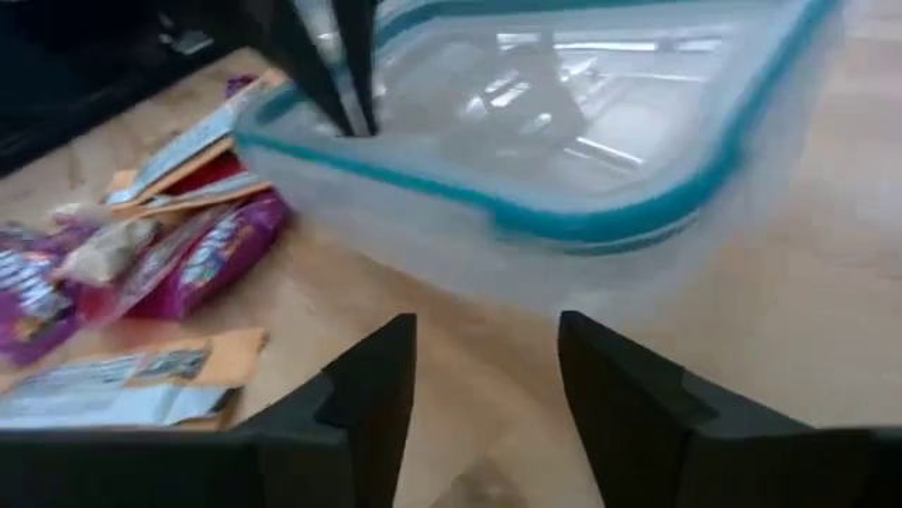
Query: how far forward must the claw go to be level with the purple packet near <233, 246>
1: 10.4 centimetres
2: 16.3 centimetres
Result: 1
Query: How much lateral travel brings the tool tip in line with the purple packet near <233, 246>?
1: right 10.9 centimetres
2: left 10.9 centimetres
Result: 2
